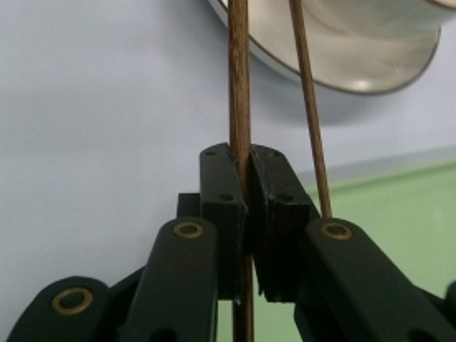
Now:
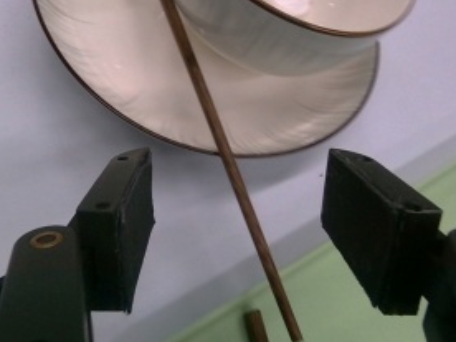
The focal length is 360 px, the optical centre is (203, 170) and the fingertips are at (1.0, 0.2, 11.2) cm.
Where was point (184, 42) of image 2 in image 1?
out of view
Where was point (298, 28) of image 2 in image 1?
out of view
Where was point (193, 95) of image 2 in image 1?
[289, 20]
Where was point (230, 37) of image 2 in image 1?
out of view
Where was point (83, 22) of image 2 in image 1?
out of view
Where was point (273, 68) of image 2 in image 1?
[357, 20]
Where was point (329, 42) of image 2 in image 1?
[414, 5]
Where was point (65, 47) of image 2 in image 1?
out of view
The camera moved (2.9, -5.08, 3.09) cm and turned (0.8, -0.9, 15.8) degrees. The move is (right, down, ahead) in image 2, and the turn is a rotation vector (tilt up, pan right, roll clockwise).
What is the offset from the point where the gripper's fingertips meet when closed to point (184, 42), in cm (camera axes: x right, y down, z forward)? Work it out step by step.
Same point in image 1: out of view, so can't triangulate
Depth ≈ 18.8 cm
Right of the camera = (x - centre x) × depth / focal length = (184 - 203) × 18.8 / 360 = -1.0 cm
Down from the camera = (y - centre y) × depth / focal length = (42 - 170) × 18.8 / 360 = -6.7 cm
Offset = (right, down, depth) - fingertips = (-1.0, -6.7, 18.8) - (1.0, 0.2, 11.2) = (-2.0, -6.9, 7.6) cm
Between the fingers? no
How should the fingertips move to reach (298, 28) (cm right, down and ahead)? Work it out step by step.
Same point in image 1: out of view, so can't triangulate
Depth ≈ 13.2 cm
Right of the camera = (x - centre x) × depth / focal length = (298 - 203) × 13.2 / 360 = 3.5 cm
Down from the camera = (y - centre y) × depth / focal length = (28 - 170) × 13.2 / 360 = -5.2 cm
Offset = (right, down, depth) - fingertips = (3.5, -5.2, 13.2) - (1.0, 0.2, 11.2) = (2.5, -5.4, 2.0) cm
Between the fingers? no
